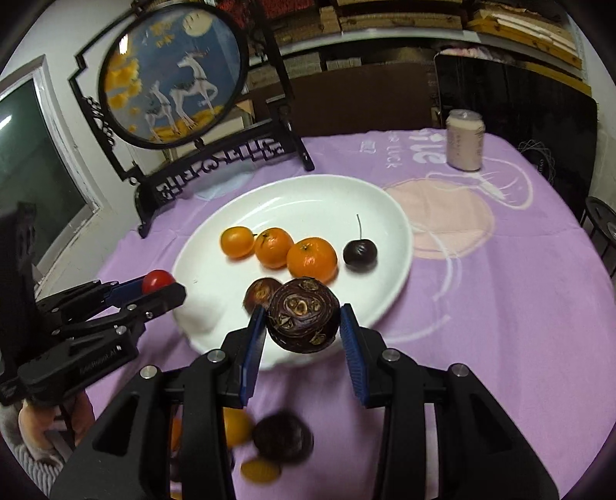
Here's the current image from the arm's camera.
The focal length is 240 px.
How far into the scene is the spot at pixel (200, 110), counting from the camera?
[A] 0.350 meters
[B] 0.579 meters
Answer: A
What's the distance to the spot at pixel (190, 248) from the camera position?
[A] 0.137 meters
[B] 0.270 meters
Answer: B
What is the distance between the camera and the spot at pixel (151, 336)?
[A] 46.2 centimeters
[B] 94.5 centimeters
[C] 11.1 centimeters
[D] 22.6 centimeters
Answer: D
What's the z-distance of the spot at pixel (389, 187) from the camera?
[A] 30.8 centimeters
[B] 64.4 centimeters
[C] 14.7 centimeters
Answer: A
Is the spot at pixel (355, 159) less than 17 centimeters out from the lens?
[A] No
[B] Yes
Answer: A
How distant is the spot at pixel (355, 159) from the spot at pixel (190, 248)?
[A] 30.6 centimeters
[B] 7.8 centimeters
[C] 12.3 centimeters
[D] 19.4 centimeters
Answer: A
